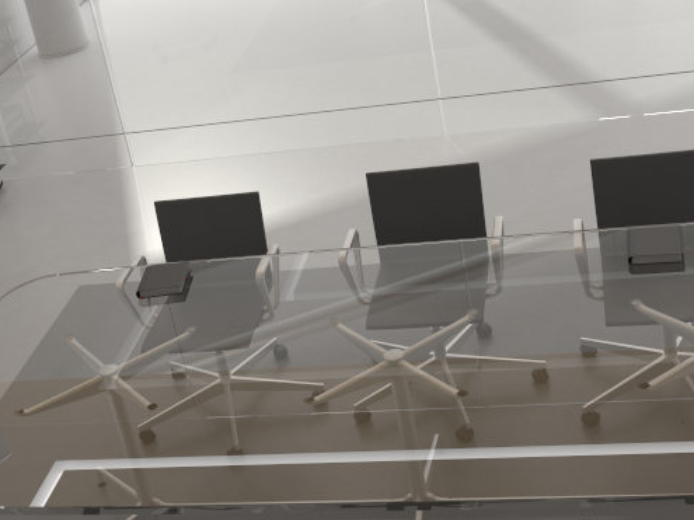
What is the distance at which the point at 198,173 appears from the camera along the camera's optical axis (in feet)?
23.4

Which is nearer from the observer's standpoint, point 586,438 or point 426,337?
point 586,438

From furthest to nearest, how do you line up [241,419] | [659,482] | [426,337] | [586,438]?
1. [426,337]
2. [241,419]
3. [586,438]
4. [659,482]

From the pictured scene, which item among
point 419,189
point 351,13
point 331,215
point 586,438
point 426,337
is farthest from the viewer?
point 351,13

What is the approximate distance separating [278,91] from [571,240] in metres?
3.25

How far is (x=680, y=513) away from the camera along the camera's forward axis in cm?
377

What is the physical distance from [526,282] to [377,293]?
18.3 inches

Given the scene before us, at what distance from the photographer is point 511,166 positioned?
6.46 metres

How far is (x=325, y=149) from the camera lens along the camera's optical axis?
7104 mm

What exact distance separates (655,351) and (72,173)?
4.81 m

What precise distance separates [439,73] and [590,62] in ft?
2.63

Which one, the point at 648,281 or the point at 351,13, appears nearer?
the point at 648,281

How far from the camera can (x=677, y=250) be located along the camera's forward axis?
12.6 ft

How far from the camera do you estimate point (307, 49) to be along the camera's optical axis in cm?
686

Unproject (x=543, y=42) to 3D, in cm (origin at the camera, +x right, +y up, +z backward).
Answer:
(104, 116, -664)

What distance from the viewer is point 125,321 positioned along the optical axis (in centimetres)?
411

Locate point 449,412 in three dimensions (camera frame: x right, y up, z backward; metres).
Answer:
(0.27, -0.40, -3.35)

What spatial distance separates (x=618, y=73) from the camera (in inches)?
262

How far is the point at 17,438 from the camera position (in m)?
3.58

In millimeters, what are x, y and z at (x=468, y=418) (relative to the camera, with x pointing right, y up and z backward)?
(317, -413, -3311)

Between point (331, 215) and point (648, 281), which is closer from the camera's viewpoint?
point (648, 281)

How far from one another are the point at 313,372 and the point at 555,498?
911 mm

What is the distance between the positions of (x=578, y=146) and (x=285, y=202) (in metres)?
1.55
